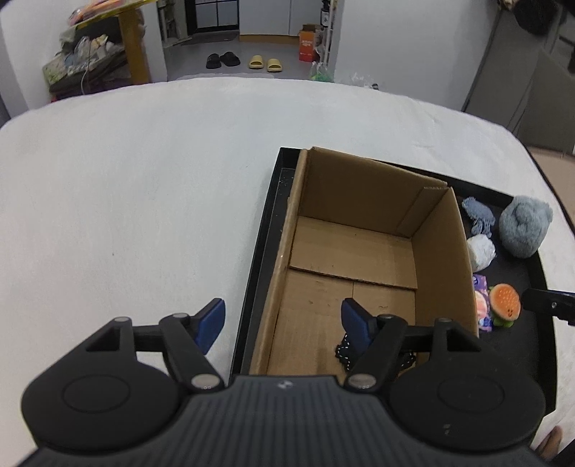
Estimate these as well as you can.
| point column 483, row 144 distance from viewpoint | 19 inches |
| point column 394, row 98 distance from viewpoint | 21 inches |
| point column 249, row 59 distance from viewpoint | 69 inches |
| point column 476, row 121 distance from viewpoint | 21 inches |
